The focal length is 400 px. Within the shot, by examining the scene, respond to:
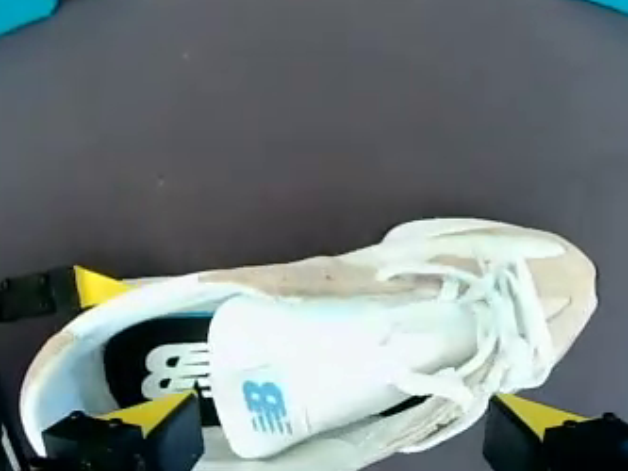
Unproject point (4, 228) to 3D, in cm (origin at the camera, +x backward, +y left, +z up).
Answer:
(-21.6, 21.7, 0.8)

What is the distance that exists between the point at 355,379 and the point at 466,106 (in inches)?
7.53

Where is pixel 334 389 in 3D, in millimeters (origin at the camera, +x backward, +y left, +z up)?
(-135, -7, -55)

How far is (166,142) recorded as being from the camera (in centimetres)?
22.6

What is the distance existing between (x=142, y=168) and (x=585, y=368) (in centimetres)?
33.8

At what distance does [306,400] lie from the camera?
0.13 meters

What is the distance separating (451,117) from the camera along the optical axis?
0.778 feet

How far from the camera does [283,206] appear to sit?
0.23m

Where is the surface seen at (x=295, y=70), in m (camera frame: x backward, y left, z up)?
(-0.233, 0.013, 0.103)

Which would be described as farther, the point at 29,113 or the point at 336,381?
the point at 29,113

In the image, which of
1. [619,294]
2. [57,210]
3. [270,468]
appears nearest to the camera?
[270,468]

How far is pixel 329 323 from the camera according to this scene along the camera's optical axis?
14.0 cm

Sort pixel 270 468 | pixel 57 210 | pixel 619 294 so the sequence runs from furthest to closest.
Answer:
1. pixel 619 294
2. pixel 57 210
3. pixel 270 468

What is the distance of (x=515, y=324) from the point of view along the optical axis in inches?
5.91

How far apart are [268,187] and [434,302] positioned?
4.76 inches

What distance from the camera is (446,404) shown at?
5.44 inches

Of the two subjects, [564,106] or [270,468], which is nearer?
[270,468]

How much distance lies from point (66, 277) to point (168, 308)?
6.5 centimetres

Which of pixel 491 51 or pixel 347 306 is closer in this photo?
pixel 347 306

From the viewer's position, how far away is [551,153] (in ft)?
0.79

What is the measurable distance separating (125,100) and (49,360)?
172 millimetres

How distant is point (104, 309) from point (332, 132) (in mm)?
160

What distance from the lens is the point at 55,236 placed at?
0.719 feet
